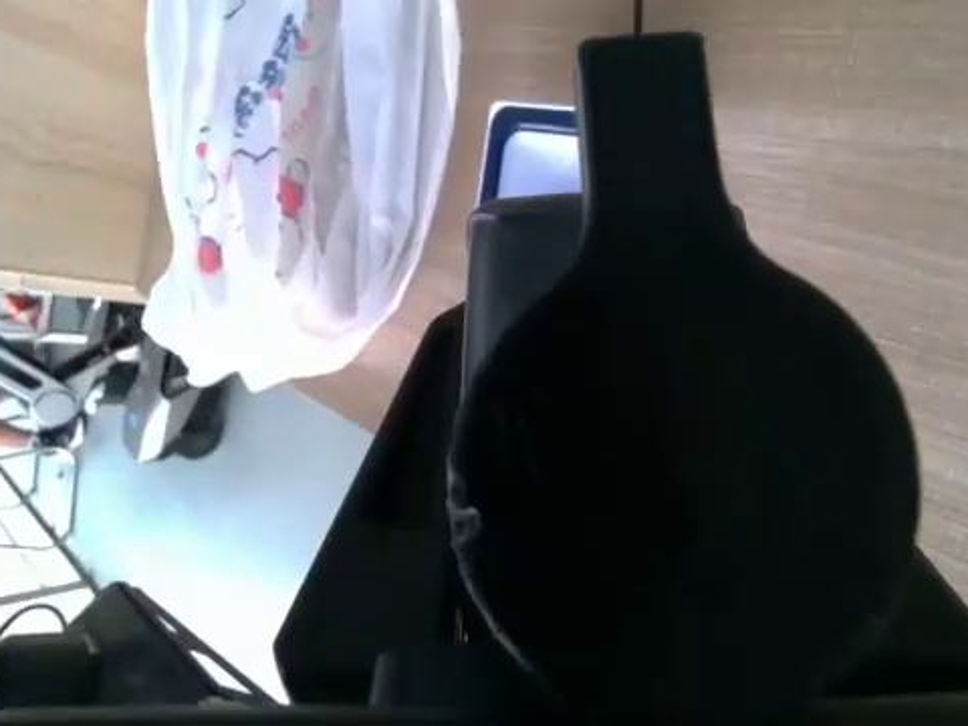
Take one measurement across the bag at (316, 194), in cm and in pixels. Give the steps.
True span ~ 19.6 cm
Endpoints: (163, 193), (436, 196)
Span in pixels = sqrt((436 - 163)**2 + (196 - 193)**2) = 273 px
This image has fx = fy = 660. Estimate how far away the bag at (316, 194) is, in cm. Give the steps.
Depth = focal length * true span / span in pixels = 660 * 19.6 / 273 = 47.4 cm
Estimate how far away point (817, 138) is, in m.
0.310
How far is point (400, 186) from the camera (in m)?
0.480
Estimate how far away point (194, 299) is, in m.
0.458
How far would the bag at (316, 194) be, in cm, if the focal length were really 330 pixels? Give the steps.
Depth = focal length * true span / span in pixels = 330 * 19.6 / 273 = 23.7 cm
